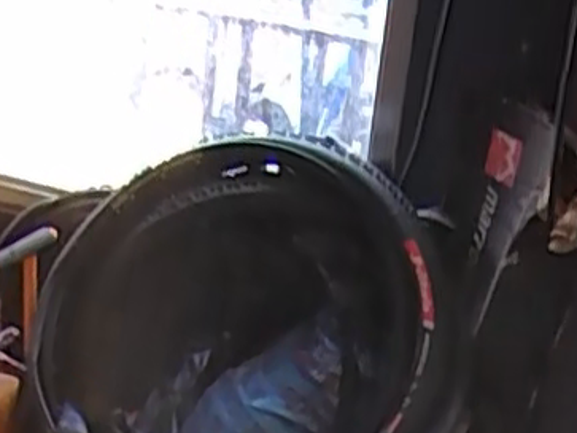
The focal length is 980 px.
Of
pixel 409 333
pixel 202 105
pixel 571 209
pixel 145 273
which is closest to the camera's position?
pixel 571 209

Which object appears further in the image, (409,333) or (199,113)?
(199,113)

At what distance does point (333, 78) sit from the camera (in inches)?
70.87

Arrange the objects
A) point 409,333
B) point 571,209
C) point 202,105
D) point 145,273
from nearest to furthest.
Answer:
point 571,209, point 409,333, point 145,273, point 202,105

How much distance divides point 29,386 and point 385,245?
62.1cm

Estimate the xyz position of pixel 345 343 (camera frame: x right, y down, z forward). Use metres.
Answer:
(0.086, 0.190, 1.468)

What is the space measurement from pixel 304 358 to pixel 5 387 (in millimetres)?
533

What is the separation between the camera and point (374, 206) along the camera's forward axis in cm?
144.7

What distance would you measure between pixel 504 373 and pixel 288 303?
1.178ft

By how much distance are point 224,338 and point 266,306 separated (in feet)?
0.338

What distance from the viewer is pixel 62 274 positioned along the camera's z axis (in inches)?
65.56

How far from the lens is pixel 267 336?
1.605m

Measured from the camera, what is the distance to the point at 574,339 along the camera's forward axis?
139.8 centimetres

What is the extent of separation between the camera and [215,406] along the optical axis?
1510 mm

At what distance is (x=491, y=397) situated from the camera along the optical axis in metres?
1.459

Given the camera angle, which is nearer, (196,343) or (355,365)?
(355,365)

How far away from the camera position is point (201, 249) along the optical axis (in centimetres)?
159.6

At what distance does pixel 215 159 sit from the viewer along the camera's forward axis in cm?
160.5

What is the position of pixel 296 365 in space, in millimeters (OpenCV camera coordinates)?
(12, 228, 1493)

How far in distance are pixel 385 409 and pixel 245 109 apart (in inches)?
28.26

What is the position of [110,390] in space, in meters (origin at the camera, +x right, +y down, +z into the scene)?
(-0.302, 0.296, 1.664)

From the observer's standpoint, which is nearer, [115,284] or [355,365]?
[355,365]

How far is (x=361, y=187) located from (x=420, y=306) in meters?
0.207
